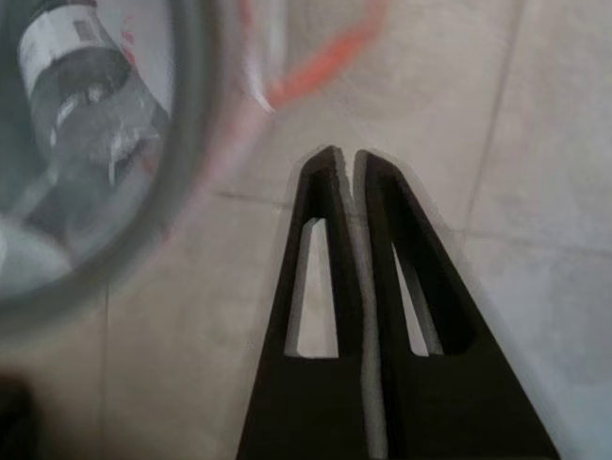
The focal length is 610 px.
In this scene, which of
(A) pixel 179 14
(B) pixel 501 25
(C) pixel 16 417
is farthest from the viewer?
(C) pixel 16 417

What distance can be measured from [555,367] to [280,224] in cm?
28.7

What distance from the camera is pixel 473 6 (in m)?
0.44

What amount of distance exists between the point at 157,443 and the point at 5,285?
0.41 metres

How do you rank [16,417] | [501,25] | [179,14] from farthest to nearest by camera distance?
1. [16,417]
2. [501,25]
3. [179,14]

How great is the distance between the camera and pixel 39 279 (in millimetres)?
258

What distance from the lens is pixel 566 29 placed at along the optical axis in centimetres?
44.1

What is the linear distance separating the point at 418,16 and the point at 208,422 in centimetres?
42.6

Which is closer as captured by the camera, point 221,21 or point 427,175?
point 221,21

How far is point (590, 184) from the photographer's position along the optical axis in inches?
19.27

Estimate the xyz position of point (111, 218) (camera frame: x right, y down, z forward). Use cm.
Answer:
(-8.2, -0.5, 25.4)

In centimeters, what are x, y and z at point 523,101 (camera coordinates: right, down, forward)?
(16.9, -10.0, 46.5)

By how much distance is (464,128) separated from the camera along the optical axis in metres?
0.48

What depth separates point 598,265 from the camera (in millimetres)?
519

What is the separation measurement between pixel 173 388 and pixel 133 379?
0.04 metres

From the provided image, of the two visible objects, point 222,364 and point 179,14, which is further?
point 222,364

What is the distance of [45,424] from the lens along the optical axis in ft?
2.03

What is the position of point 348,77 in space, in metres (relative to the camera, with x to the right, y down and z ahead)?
(0.033, -0.118, 0.466)

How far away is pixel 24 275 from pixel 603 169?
0.43 metres

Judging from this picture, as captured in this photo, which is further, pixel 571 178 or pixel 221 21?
pixel 571 178

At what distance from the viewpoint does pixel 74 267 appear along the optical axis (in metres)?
0.26

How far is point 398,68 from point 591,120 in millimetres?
158

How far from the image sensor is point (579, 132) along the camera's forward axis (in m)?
0.47
